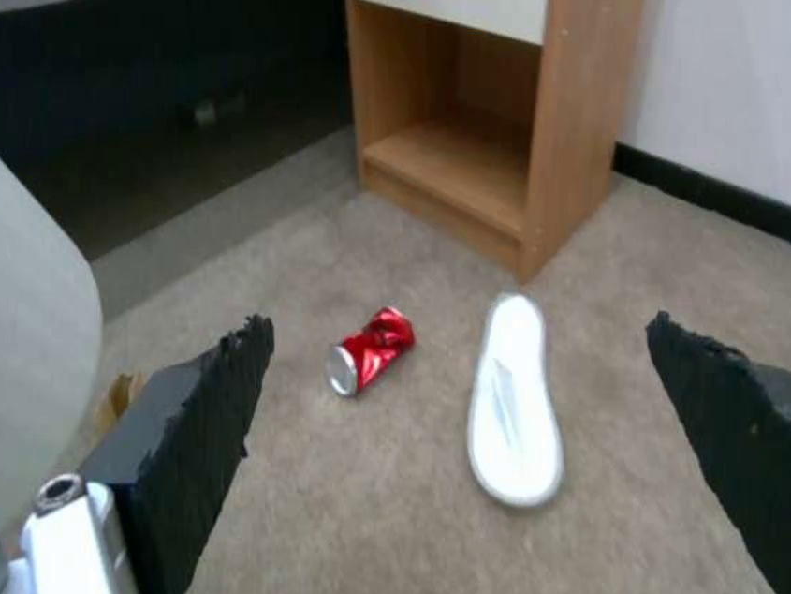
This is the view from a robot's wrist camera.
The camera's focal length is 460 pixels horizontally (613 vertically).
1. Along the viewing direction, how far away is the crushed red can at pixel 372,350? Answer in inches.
approx. 23.6 in
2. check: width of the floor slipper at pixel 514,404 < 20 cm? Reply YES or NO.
YES
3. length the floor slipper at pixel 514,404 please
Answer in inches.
approx. 9.6 in
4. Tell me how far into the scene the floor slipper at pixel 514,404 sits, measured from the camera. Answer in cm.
approx. 54.0 cm
